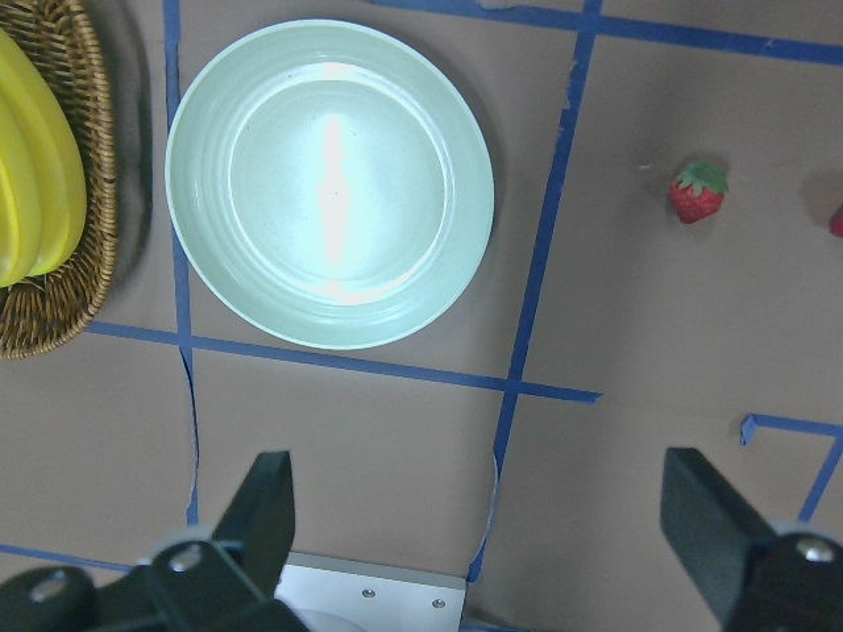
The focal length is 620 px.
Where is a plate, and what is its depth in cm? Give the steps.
Location: (329, 167)
Opposite edges: (166, 184), (493, 184)
Size in the image = 493 - 166 = 327 px
Physical size ≈ 19.5 cm
Depth = focal length * physical size / size in the image = 620 * 19.5 / 327 = 37.0 cm
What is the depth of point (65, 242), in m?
0.375
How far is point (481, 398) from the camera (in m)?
0.443
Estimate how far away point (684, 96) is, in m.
0.351
